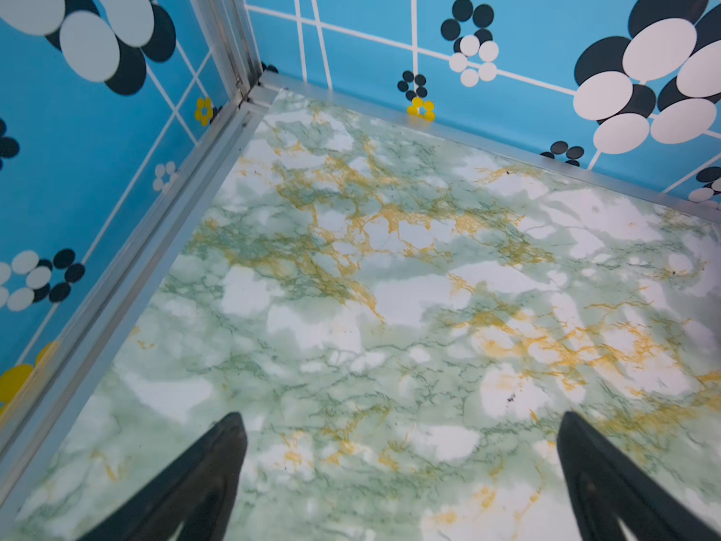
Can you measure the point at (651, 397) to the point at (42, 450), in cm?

Approx. 49cm

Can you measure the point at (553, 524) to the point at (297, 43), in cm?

Approx. 51cm

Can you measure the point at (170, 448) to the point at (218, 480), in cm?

Approx. 21cm

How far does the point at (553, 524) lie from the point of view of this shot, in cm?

Approx. 24cm

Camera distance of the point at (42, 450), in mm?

Approx. 271mm

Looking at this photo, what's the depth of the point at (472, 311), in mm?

Approx. 295mm

